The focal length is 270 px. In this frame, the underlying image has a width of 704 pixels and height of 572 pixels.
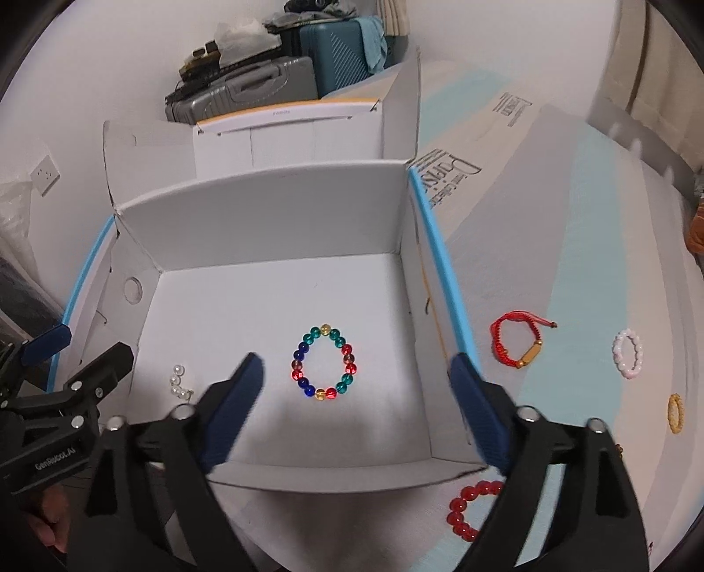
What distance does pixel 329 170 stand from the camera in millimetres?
219

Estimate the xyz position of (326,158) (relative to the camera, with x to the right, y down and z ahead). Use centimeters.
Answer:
(-5.6, -21.6, 41.5)

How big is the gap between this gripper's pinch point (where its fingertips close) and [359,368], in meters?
0.11

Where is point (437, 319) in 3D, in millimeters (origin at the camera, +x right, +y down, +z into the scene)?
(50, 20, 169)

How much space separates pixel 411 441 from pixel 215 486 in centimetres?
19.1

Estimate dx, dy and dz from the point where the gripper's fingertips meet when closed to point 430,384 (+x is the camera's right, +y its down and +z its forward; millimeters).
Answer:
(53, 38, 64)

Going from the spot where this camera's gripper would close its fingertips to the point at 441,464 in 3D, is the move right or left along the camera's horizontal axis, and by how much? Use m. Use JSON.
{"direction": "right", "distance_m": 0.050}

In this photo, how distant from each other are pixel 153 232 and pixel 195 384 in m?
0.18

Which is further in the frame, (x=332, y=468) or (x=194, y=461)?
(x=332, y=468)

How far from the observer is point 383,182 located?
232 mm

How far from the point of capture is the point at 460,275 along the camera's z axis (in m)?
0.29

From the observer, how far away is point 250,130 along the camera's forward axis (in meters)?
0.38

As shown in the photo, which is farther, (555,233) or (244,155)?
(244,155)

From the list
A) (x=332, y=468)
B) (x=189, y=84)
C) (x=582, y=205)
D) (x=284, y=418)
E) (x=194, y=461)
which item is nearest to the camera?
(x=194, y=461)

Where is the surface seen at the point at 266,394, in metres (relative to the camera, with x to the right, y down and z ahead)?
(-0.085, 0.098, 0.224)

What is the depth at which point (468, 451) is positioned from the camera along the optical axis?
4.62 inches

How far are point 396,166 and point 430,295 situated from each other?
4.61 inches

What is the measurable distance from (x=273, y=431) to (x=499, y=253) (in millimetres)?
321

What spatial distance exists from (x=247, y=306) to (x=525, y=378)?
0.974 feet

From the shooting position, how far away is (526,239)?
1.064 ft

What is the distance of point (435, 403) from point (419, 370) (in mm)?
48

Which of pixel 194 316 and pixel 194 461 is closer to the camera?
pixel 194 461

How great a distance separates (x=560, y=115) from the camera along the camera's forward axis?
60.3cm

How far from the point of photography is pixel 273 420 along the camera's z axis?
0.690 feet

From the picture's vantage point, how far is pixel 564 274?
28.9 centimetres

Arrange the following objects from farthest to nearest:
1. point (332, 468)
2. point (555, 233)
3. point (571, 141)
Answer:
point (571, 141)
point (555, 233)
point (332, 468)

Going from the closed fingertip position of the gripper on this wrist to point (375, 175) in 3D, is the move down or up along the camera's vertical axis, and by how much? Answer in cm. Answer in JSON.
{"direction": "up", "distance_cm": 13.5}
